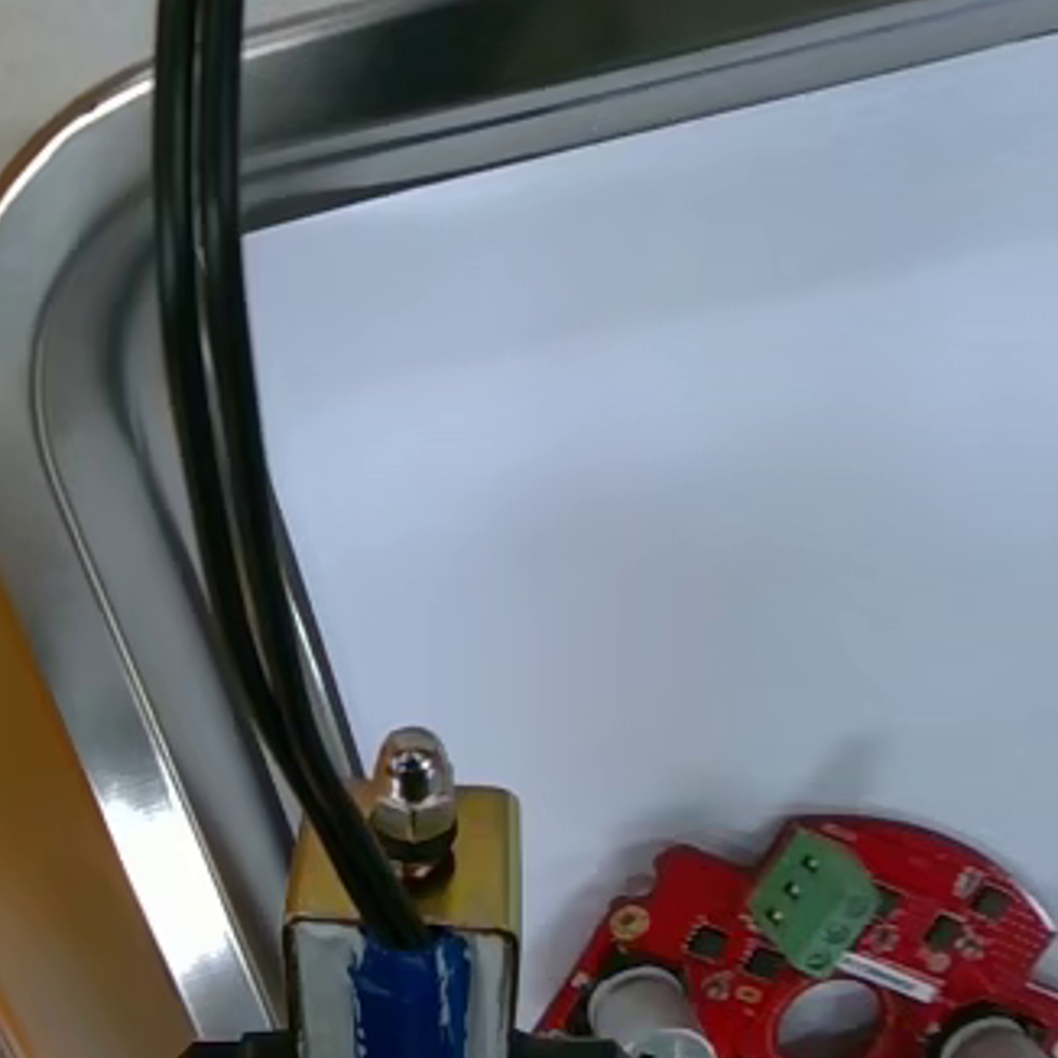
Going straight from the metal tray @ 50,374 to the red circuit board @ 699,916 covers 5.1 inches.
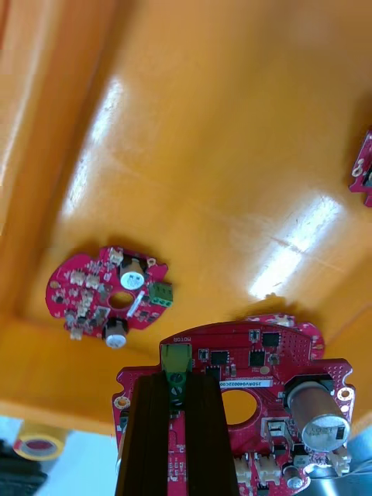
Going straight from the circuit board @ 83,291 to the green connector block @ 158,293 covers 2.1 inches.
